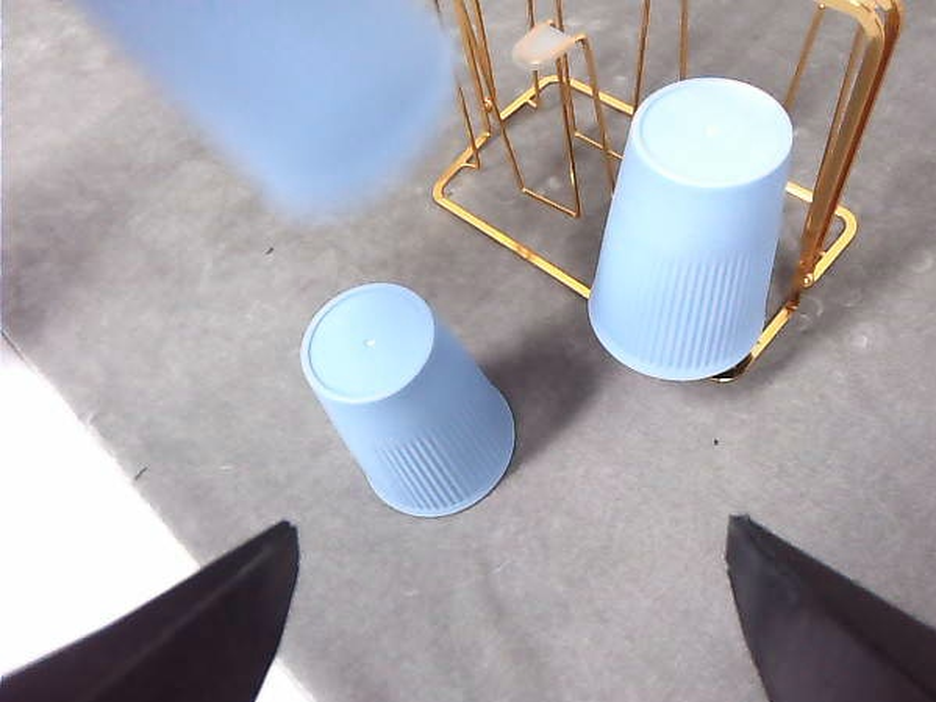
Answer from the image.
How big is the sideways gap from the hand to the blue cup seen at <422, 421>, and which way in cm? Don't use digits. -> four centimetres to the left
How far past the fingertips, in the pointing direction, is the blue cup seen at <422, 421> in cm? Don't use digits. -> sixteen centimetres
